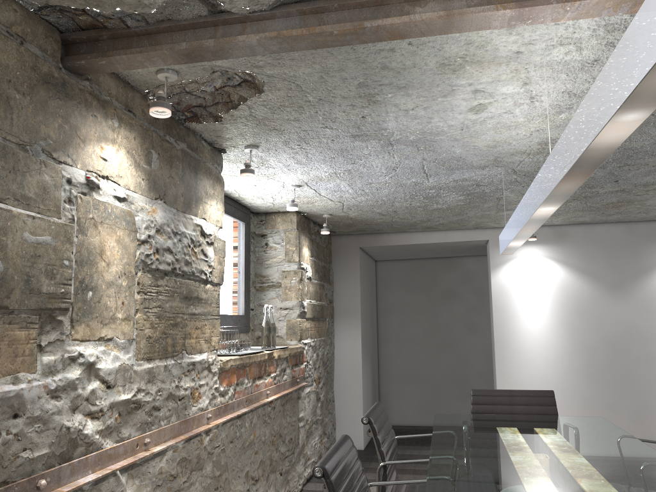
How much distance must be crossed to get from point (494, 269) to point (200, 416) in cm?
376

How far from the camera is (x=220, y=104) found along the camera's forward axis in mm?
2385

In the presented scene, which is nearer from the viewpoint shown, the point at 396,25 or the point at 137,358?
the point at 396,25

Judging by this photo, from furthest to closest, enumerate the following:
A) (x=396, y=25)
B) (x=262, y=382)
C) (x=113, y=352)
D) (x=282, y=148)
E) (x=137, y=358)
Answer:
1. (x=262, y=382)
2. (x=282, y=148)
3. (x=137, y=358)
4. (x=113, y=352)
5. (x=396, y=25)

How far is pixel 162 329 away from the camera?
230cm

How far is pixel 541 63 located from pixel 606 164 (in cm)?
161

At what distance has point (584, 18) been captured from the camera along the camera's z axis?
61.4 inches

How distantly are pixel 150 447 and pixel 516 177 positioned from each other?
106 inches

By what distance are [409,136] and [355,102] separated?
1.73 ft

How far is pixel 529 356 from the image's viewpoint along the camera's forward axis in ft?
17.7

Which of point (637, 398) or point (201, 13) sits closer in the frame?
point (201, 13)

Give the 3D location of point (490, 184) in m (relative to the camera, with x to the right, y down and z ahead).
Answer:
(1.09, -0.41, 3.81)

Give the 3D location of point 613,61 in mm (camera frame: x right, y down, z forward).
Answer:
(534, -344, 1063)

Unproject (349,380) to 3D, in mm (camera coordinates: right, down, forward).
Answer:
(215, 1353, 5701)

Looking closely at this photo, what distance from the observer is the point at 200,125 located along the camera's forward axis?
8.57ft

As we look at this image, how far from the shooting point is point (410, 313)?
7010 mm

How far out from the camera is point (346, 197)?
415 centimetres

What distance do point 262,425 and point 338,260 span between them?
104 inches

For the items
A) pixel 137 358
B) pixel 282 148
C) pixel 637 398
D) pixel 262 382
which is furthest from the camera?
pixel 637 398

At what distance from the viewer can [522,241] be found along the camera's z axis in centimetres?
281

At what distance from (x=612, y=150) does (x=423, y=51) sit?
82cm

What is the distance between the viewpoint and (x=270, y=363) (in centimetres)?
365

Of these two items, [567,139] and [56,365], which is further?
[56,365]
